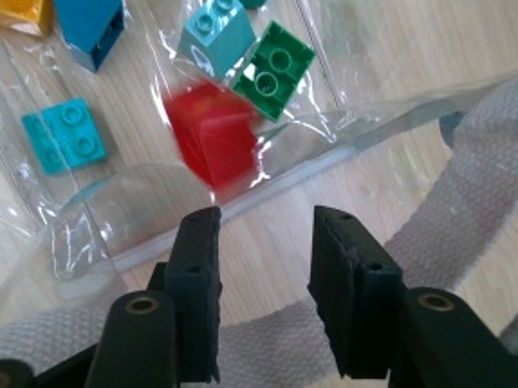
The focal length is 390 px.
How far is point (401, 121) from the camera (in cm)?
26.6
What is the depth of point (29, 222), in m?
0.212
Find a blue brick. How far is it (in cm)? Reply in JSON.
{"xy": [89, 22], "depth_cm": 18.6}
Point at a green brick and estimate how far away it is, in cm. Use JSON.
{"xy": [271, 69], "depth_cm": 21.8}
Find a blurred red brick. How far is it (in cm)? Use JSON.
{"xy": [213, 145], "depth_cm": 20.6}
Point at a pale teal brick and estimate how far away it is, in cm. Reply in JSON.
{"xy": [215, 36], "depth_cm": 20.1}
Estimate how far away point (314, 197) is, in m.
0.253
